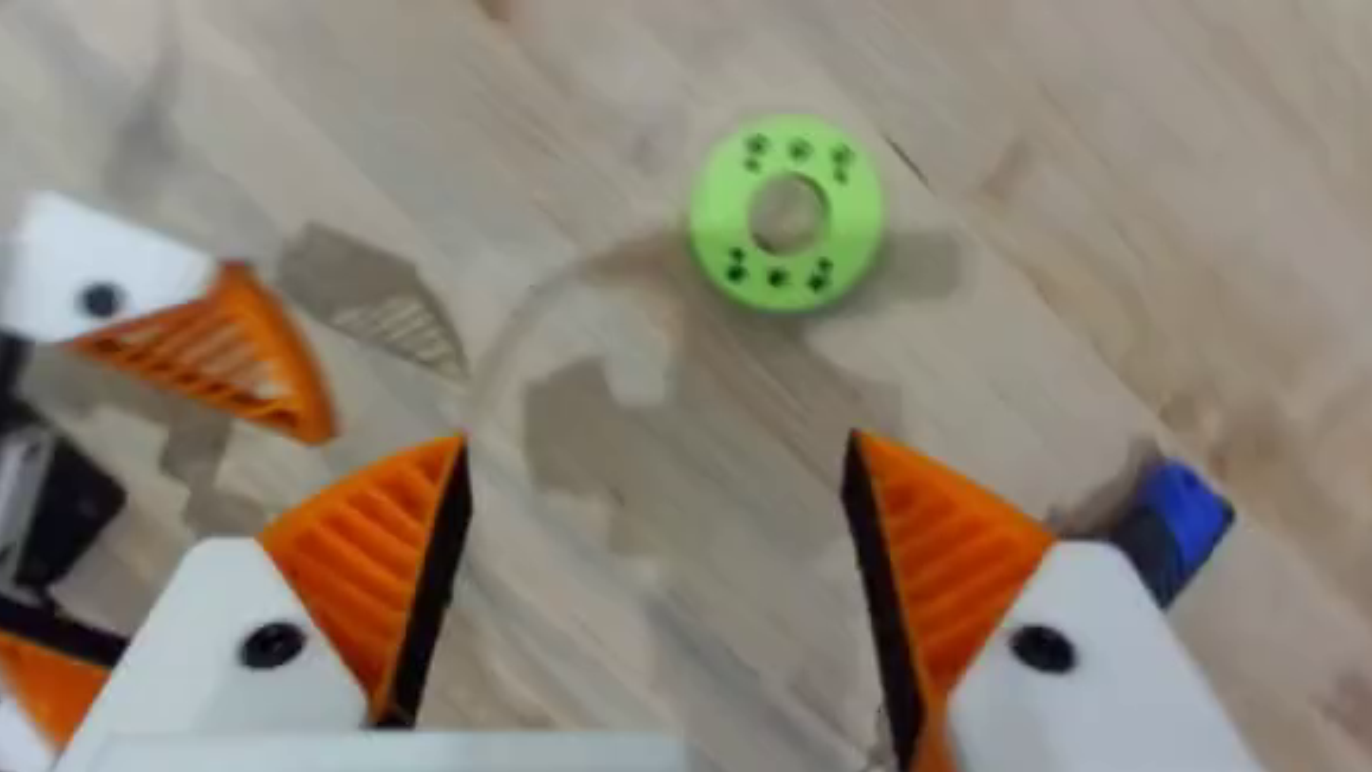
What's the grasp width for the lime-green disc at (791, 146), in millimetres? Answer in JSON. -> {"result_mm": 86}
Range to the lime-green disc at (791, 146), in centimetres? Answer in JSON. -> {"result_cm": 38.7}
